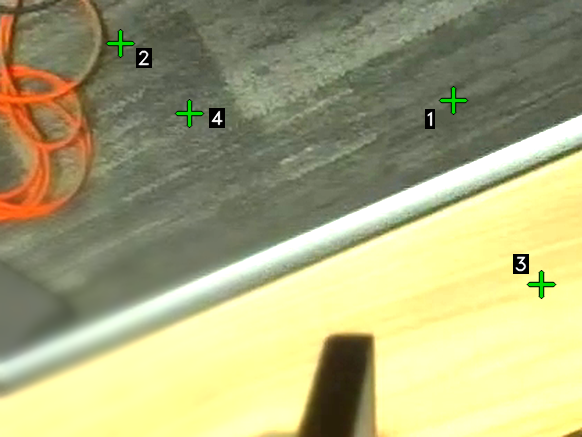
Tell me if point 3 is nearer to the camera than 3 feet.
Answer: yes
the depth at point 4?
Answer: around 4.9 feet
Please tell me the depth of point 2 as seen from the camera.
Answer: around 4.9 feet
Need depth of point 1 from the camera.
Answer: around 4.6 feet
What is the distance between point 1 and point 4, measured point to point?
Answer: around 1.2 feet
